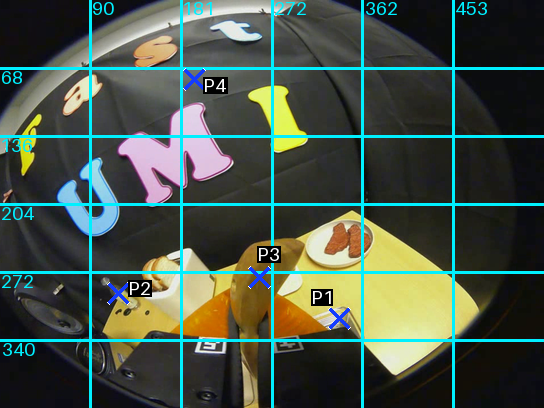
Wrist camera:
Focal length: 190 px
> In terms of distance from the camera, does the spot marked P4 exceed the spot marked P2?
Yes
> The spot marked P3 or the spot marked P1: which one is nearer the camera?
The spot marked P3, I think.
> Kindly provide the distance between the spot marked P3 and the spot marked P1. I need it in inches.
12.2 inches
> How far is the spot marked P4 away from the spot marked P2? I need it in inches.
Around 38.5 inches.
